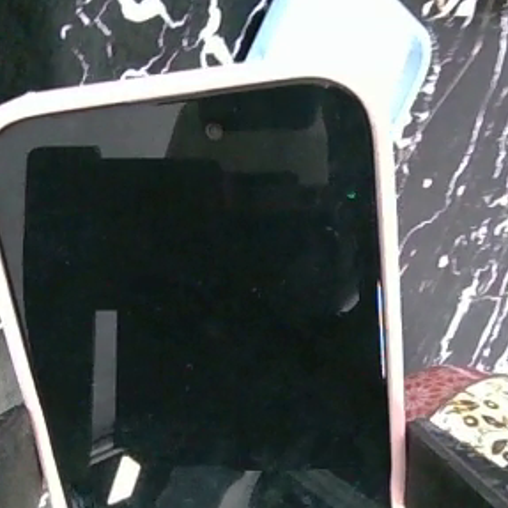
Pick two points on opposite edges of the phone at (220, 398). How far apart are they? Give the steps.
Physical span ~ 7.2 cm
Edge pixels: (34, 426), (400, 373)
Span in the image = sqrt((400 - 34)**2 + (426 - 373)**2) = 370 px
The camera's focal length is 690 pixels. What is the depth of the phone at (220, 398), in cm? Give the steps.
Depth = focal length * physical span / span in the image = 690 * 7.2 / 370 = 13.4 cm
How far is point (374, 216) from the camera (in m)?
0.126
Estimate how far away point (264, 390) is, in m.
0.136
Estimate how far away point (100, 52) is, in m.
0.206
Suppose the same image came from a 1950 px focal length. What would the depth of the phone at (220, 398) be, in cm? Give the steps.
Depth = focal length * physical span / span in the image = 1950 * 7.2 / 370 = 37.9 cm
